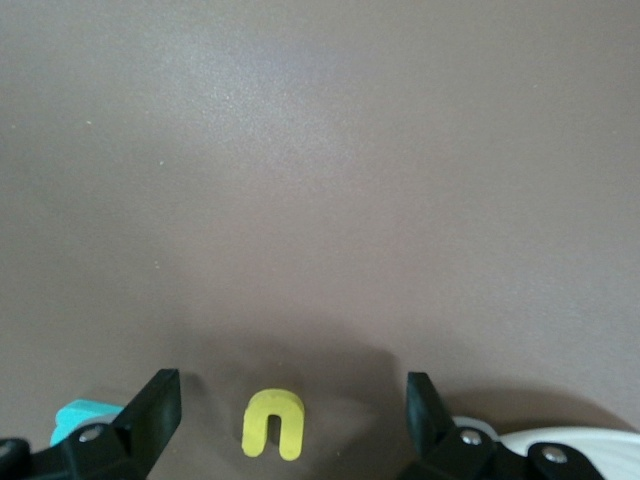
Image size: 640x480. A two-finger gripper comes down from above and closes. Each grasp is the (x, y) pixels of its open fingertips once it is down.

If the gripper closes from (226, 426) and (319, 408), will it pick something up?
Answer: Yes

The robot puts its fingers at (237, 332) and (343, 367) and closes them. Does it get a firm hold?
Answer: No

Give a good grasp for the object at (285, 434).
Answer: [[218, 412], [332, 429]]

